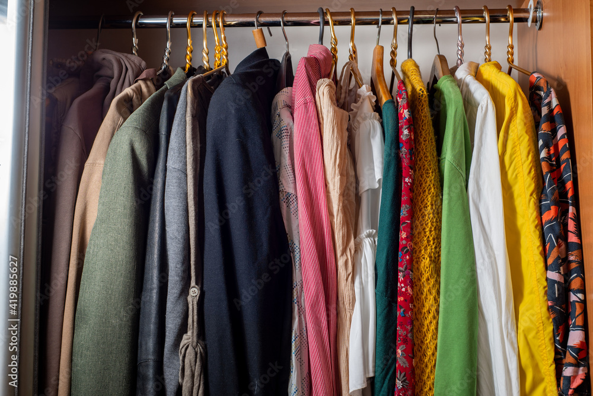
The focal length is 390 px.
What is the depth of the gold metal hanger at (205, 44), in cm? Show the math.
Edge pixels: (203, 11), (207, 71)
Physical size ≈ 15.0 cm
Size in the image = sqrt((207 - 203)^2 + (71 - 11)^2) = 60 px
Depth = focal length * physical size / size in the image = 390 * 15.0 / 60 = 97.5 cm
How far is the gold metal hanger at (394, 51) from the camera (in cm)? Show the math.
Edge pixels: (393, 7), (392, 94)
Physical size ≈ 22.1 cm
Size in the image = sqrt((393 - 392)^2 + (94 - 7)^2) = 87 px
Depth = focal length * physical size / size in the image = 390 * 22.1 / 87 = 99.1 cm
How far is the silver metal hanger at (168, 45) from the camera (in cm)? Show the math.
Edge pixels: (172, 11), (162, 71)
Physical size ≈ 15.2 cm
Size in the image = sqrt((172 - 162)^2 + (71 - 11)^2) = 61 px
Depth = focal length * physical size / size in the image = 390 * 15.2 / 61 = 97.2 cm
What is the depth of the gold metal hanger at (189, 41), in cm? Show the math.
Edge pixels: (192, 10), (186, 73)
Physical size ≈ 15.8 cm
Size in the image = sqrt((192 - 186)^2 + (73 - 10)^2) = 63 px
Depth = focal length * physical size / size in the image = 390 * 15.8 / 63 = 97.8 cm
